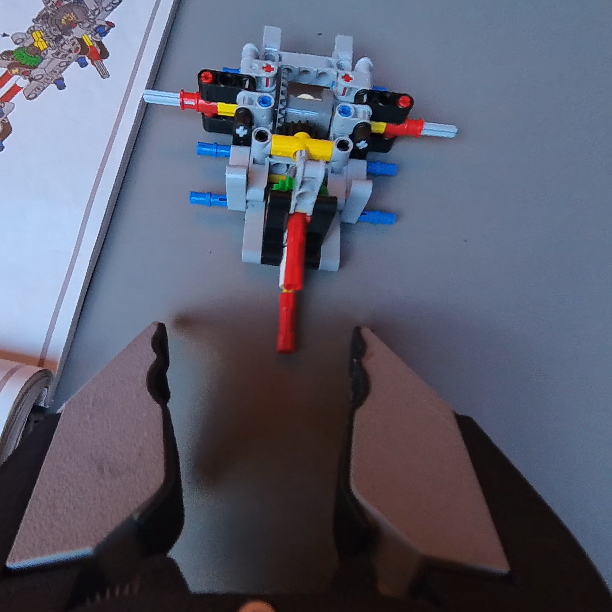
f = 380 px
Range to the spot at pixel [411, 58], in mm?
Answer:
~217 mm
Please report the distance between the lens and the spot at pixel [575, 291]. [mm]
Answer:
~181 mm
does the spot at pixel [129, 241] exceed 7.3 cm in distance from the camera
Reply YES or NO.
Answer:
YES
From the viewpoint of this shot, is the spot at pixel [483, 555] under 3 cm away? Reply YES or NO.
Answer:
NO
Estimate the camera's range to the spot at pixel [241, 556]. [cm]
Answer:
~12.4 cm
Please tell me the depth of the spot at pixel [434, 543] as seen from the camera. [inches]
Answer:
~2.4 in
